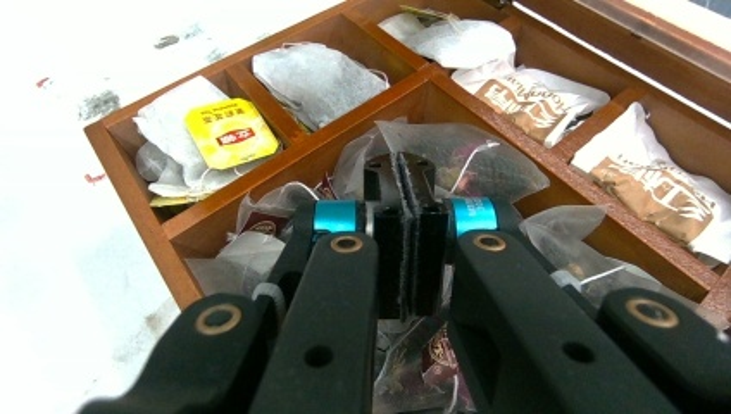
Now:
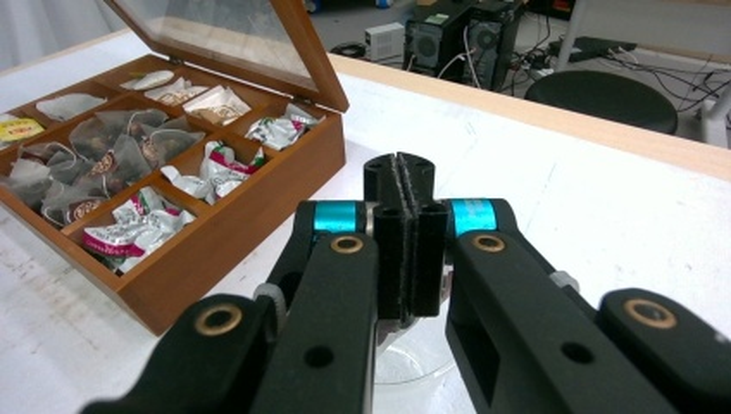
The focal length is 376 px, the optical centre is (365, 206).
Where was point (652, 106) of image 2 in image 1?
out of view
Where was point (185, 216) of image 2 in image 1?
out of view
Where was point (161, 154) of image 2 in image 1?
hidden
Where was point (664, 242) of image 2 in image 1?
out of view
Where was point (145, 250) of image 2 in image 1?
out of view
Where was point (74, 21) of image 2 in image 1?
out of view
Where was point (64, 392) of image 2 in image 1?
out of view
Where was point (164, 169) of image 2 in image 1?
out of view
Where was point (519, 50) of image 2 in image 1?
out of view
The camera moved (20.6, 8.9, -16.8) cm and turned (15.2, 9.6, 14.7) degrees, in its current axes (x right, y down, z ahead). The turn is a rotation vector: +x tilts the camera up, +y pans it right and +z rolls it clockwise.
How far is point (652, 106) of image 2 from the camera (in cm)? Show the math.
Match in image 1: out of view, so can't triangulate
Depth by eye: about 79.6 cm
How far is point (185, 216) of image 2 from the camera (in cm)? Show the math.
Match in image 1: out of view, so can't triangulate
Depth by eye: about 22.9 cm
